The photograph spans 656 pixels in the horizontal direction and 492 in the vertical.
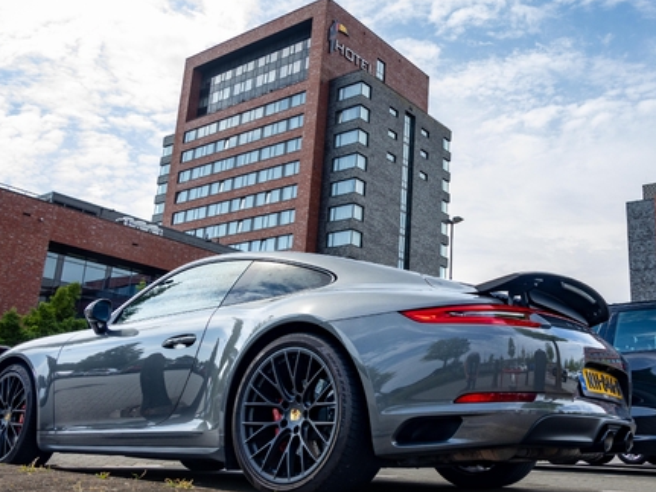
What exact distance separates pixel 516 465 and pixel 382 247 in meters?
59.3

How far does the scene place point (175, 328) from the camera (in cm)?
412

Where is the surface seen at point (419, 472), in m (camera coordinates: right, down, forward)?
(0.77, 1.91, 6.01)

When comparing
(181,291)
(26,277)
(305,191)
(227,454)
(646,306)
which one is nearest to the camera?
(227,454)

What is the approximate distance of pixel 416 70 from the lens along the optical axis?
74.4 meters

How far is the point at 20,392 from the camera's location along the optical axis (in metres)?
5.06

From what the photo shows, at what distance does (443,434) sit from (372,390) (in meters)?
0.36

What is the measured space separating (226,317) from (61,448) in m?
1.56

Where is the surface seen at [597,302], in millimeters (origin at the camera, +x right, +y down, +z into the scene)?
(1484, 310, 3848)

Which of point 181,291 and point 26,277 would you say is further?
point 26,277

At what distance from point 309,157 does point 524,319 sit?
193ft

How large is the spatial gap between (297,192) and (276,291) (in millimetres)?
58023

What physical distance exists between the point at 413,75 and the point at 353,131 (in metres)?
15.6

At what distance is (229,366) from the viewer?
3681 mm

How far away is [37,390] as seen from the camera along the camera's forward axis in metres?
4.86

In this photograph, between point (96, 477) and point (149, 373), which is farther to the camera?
point (149, 373)

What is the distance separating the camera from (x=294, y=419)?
3.34 meters

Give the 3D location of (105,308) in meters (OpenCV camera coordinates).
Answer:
(-1.45, 0.41, 4.78)

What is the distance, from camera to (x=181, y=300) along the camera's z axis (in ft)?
14.8

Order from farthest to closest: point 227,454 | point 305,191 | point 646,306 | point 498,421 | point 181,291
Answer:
1. point 305,191
2. point 646,306
3. point 181,291
4. point 227,454
5. point 498,421

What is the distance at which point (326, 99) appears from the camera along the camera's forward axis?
63.8 meters

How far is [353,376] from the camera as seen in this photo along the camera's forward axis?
10.6 ft

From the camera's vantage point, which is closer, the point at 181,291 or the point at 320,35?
the point at 181,291
